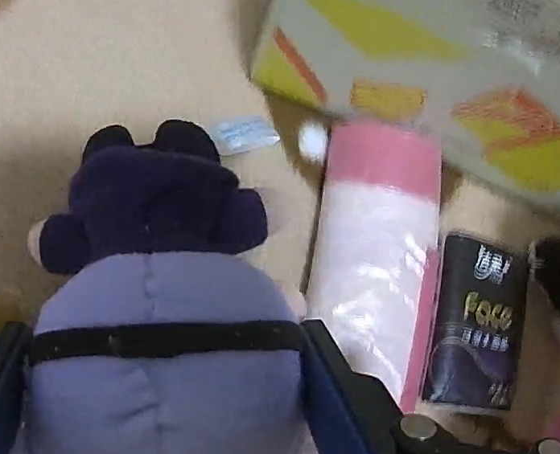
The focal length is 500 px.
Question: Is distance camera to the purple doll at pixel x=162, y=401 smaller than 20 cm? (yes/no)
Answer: yes

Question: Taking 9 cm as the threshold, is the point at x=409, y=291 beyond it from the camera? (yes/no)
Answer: yes

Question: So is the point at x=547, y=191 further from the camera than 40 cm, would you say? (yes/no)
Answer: no

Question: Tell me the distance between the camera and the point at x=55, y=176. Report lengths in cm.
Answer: about 16.2 cm

